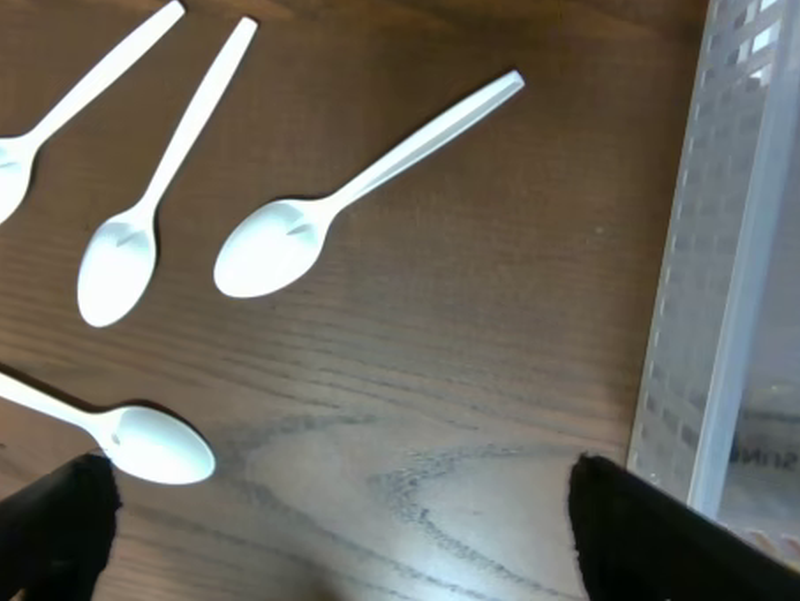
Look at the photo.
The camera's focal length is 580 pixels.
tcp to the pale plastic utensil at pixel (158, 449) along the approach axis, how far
15.3cm
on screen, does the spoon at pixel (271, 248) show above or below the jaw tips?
above
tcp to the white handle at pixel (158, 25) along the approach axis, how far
23.0cm
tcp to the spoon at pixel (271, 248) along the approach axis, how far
18.2cm
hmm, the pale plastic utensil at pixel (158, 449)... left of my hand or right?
left
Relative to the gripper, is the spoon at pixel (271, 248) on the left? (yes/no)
yes
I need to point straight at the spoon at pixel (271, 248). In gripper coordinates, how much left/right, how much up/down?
left 3.1cm, down 3.3cm
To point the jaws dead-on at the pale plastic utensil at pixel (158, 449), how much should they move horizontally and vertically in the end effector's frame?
left 9.1cm, down 13.2cm
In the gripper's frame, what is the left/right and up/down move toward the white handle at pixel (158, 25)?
left 8.6cm, up 6.3cm
